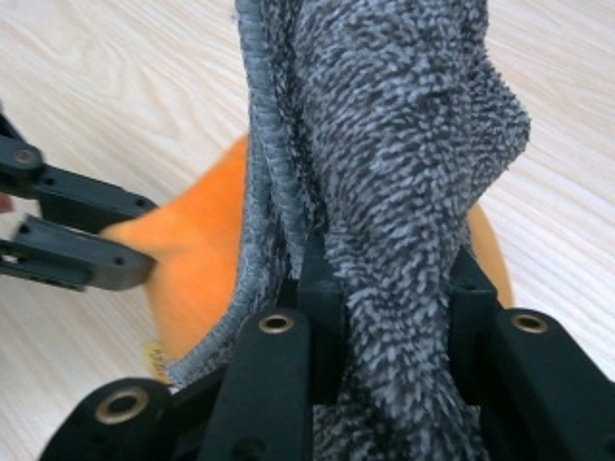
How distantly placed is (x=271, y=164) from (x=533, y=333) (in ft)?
0.20

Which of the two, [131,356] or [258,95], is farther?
[131,356]

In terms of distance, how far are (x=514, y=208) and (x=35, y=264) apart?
223mm

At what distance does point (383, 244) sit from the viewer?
3.03 inches

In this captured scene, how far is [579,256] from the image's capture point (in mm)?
213

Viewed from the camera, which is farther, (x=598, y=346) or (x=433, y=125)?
(x=598, y=346)

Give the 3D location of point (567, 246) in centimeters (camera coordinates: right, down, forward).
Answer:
(14.2, 0.9, 21.6)

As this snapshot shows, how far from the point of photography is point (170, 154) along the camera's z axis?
266 mm

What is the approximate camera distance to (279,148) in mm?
92

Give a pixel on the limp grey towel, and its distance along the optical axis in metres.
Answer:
(389, 125), 0.077 metres

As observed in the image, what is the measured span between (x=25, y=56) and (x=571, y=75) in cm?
38.3

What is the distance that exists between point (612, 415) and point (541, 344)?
1.6cm

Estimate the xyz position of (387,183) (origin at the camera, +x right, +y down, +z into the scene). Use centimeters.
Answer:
(1.5, -0.9, 7.6)

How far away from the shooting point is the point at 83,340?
0.22 metres

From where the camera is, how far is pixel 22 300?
9.14 inches

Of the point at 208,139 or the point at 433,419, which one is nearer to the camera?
the point at 433,419

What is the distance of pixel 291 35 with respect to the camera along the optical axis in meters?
0.09

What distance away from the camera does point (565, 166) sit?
9.34 inches
